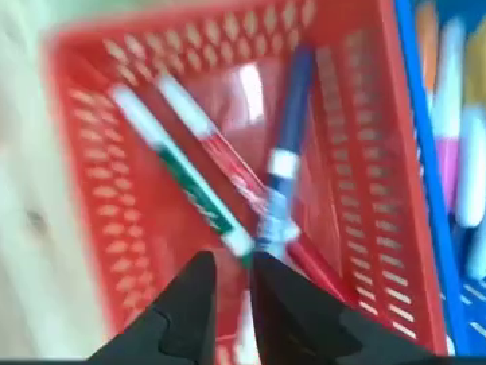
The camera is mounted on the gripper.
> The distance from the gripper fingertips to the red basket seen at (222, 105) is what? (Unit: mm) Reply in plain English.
My estimate: 103mm.
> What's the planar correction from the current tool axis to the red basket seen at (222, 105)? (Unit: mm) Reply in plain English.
You'd move 4mm right and 22mm up.
